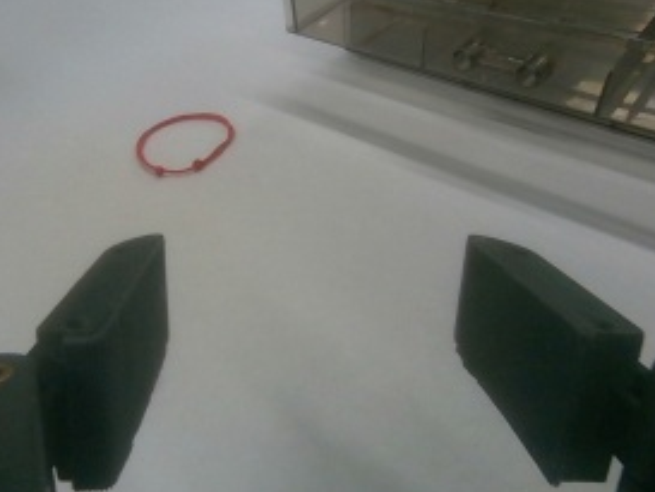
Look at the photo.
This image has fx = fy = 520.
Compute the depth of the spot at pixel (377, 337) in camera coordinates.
18.0 cm.
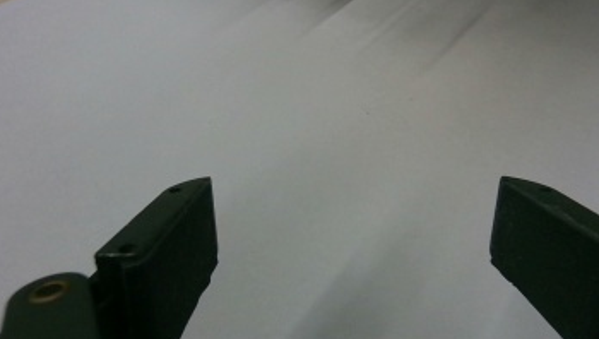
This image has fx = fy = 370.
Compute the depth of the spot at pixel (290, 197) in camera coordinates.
17.9 cm.
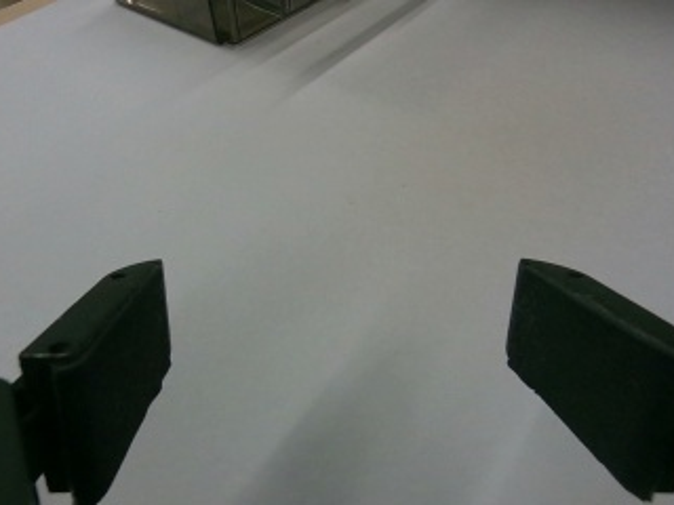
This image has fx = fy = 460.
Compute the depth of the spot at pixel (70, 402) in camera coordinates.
6.2 cm.
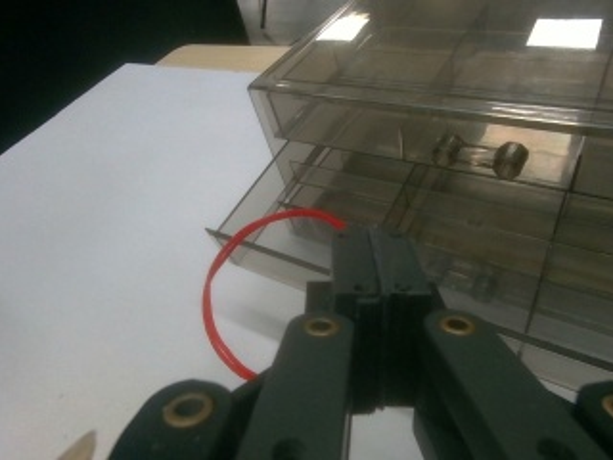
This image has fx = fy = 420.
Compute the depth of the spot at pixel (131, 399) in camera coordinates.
23.4 cm.
